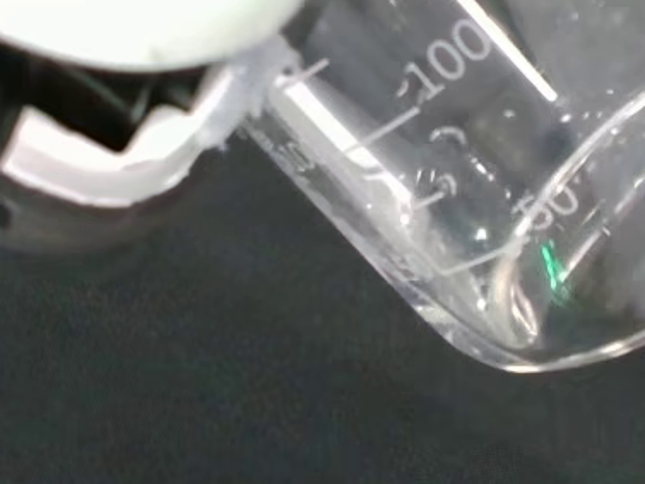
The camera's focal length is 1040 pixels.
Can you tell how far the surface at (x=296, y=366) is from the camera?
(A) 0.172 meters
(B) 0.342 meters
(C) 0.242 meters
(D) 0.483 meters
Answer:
C
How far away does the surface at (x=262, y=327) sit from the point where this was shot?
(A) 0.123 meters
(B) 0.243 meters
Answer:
B
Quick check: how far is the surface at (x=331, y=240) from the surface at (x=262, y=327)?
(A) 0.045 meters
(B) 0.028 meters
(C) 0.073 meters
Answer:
B
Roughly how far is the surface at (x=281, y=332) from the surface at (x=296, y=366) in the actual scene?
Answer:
0.009 meters
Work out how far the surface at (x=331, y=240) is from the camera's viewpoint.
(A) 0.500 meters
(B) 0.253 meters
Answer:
B
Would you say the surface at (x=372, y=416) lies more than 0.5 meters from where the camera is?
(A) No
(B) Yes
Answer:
A
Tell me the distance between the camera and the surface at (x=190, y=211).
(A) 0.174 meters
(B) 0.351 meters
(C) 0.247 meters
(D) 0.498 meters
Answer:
C
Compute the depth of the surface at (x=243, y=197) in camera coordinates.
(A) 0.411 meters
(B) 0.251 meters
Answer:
B
